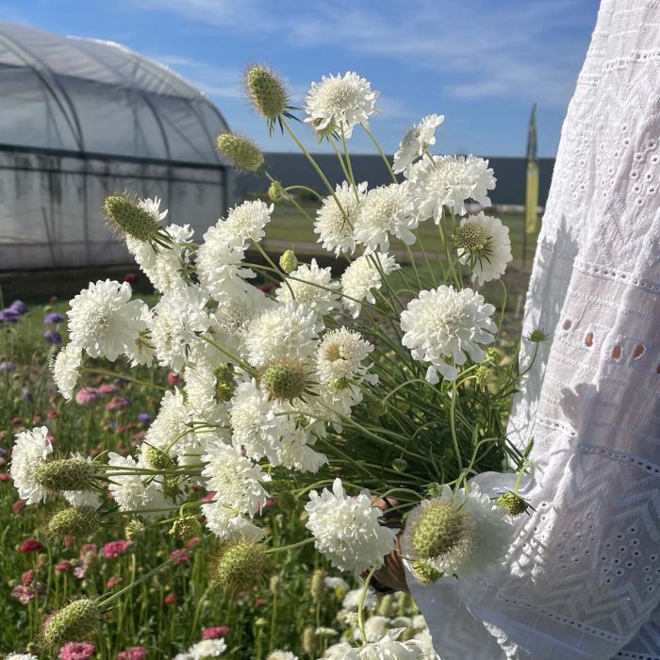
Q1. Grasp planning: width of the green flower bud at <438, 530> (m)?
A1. 0.033

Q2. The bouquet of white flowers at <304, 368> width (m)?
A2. 0.349

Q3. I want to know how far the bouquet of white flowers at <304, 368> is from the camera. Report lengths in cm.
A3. 76.3

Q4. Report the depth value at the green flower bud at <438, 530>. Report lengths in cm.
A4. 68.6

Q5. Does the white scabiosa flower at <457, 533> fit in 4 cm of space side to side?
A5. no

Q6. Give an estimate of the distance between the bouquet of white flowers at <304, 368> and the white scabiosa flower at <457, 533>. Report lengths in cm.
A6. 14.4

